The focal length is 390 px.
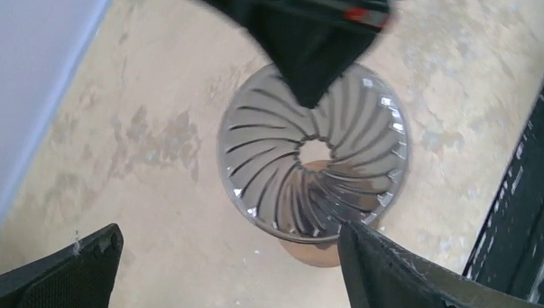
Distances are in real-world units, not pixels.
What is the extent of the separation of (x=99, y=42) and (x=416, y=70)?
55.2cm

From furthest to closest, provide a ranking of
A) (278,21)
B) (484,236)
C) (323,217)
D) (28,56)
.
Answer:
(28,56), (484,236), (323,217), (278,21)

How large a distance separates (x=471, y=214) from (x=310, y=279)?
204 mm

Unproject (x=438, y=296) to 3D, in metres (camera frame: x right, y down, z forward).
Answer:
(0.035, 0.030, 0.082)

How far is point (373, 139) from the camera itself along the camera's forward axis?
22.7 cm

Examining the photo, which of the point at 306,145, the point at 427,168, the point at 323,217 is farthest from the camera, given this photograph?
the point at 427,168

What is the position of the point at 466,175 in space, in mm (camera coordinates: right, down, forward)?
(228, 26, 460)

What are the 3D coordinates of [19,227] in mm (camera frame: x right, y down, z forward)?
(-449, 130, 664)

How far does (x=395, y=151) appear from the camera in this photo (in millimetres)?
216

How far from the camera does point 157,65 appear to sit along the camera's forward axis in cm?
65.1

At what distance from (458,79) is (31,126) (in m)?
0.710

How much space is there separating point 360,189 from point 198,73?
1.478 ft

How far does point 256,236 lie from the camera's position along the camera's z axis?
52.2 centimetres

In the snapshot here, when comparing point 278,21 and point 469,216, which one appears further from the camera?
point 469,216

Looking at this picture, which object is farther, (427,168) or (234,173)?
(427,168)

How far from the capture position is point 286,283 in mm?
494

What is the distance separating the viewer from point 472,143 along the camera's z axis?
18.40 inches

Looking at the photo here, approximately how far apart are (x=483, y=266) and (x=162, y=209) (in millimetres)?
427

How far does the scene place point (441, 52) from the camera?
0.505m

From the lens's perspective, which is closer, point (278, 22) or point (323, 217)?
point (278, 22)

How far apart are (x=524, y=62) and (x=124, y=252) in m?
0.598

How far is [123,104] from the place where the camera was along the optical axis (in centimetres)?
65.4

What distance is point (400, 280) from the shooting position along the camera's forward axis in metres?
0.102
